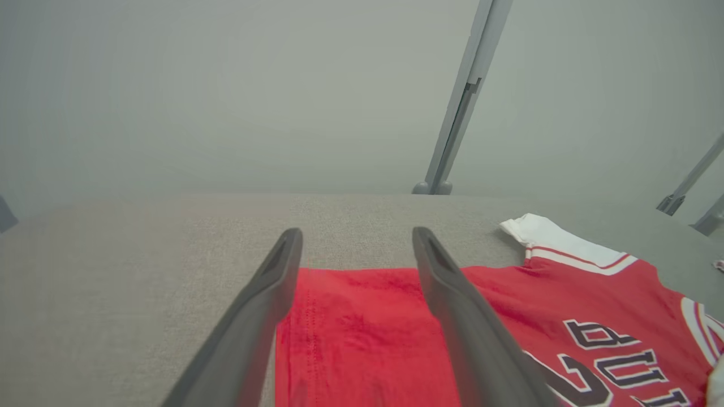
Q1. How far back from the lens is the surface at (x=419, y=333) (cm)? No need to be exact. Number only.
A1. 21

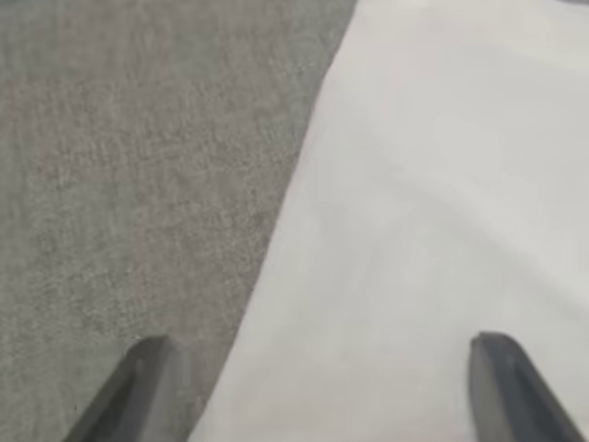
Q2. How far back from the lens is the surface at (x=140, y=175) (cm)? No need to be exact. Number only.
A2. 15

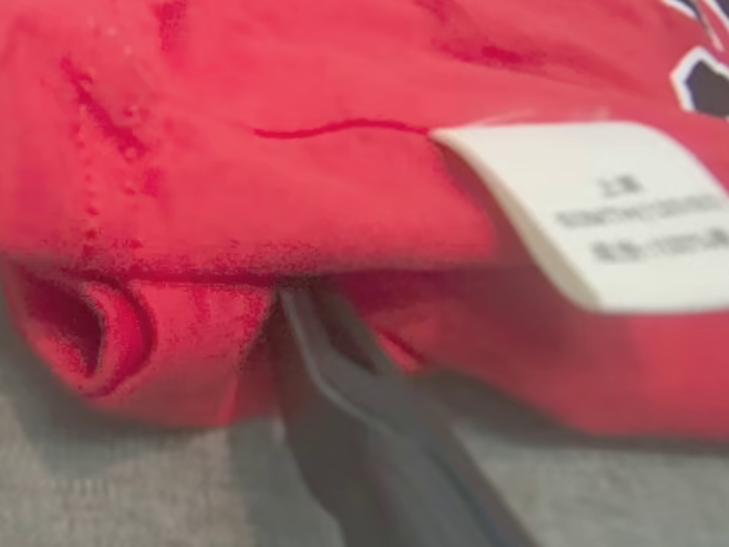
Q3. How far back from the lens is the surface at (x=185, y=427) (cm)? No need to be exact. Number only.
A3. 10

